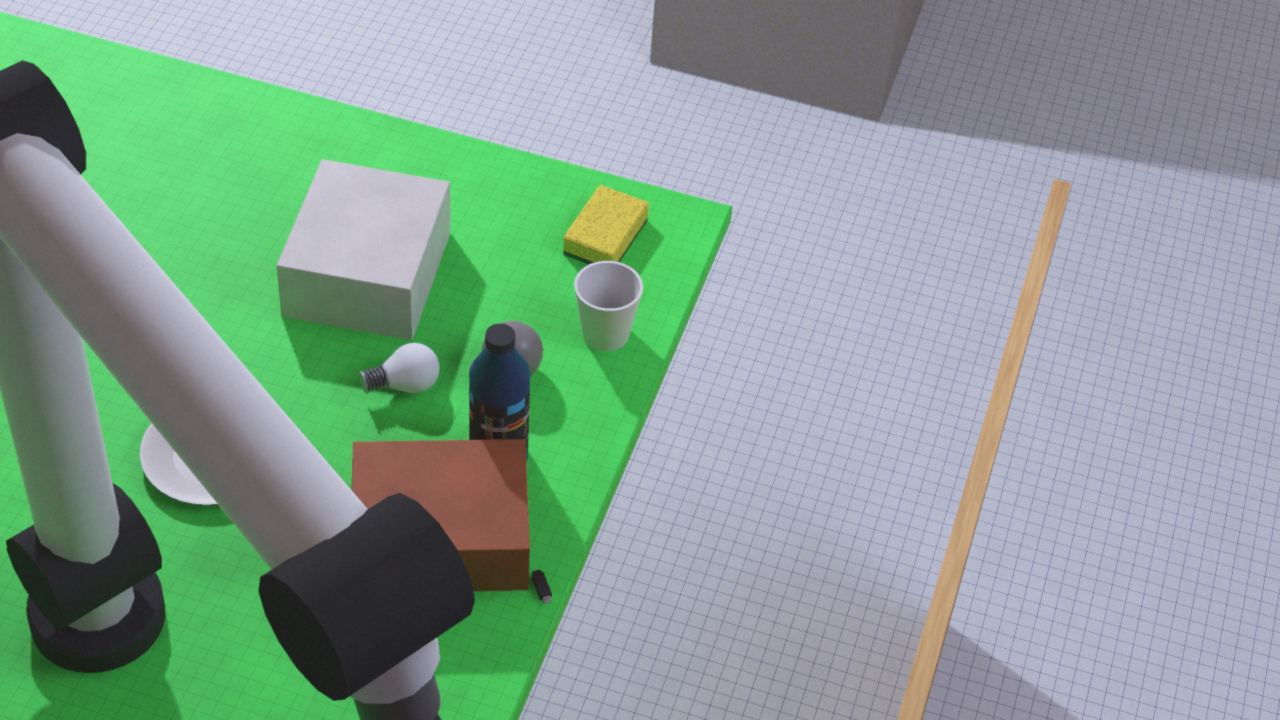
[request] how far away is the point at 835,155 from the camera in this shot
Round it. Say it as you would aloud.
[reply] Three hundred seventy centimetres.
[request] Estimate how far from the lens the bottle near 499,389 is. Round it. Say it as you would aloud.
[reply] Two hundred twenty-three centimetres.
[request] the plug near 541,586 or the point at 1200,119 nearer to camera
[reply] The plug near 541,586.
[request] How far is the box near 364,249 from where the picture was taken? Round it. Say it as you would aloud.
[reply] Two hundred forty-three centimetres.
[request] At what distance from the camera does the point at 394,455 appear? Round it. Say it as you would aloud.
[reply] Two hundred twenty-five centimetres.
